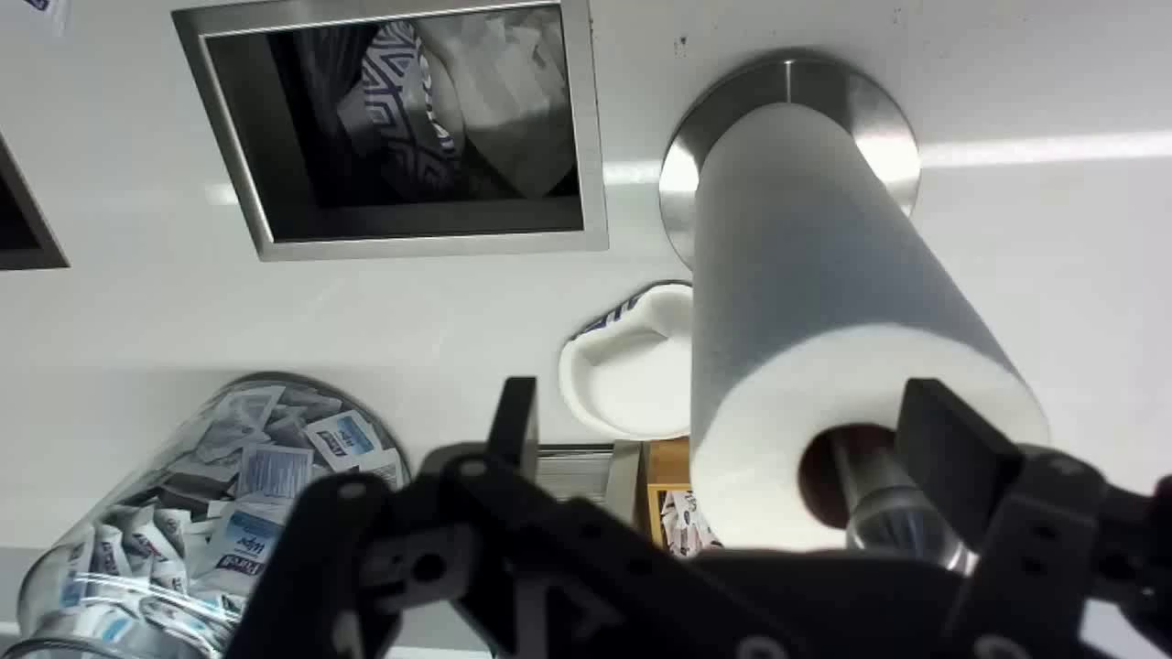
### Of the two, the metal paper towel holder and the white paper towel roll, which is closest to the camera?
The white paper towel roll.

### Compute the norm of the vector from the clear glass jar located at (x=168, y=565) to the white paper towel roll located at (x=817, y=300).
About 463 mm.

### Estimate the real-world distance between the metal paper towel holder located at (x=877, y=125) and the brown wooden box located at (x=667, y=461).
About 299 mm.

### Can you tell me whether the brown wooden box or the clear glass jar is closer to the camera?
The clear glass jar.

